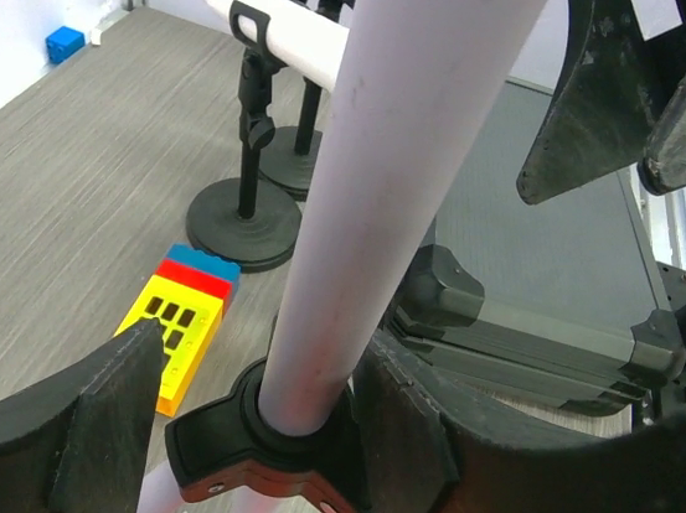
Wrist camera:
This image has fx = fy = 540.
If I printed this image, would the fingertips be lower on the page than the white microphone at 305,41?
Yes.

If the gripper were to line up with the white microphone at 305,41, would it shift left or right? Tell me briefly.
Easy: right.

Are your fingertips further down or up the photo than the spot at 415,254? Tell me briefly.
In the photo, the fingertips appear further down.

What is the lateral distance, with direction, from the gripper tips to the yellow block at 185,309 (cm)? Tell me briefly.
About 6 cm to the left, I think.

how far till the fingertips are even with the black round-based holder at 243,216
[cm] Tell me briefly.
Estimated 29 cm.

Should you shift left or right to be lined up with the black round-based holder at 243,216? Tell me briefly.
left

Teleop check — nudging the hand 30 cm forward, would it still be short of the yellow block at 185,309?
No

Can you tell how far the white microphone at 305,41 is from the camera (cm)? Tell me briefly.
That's 31 cm.

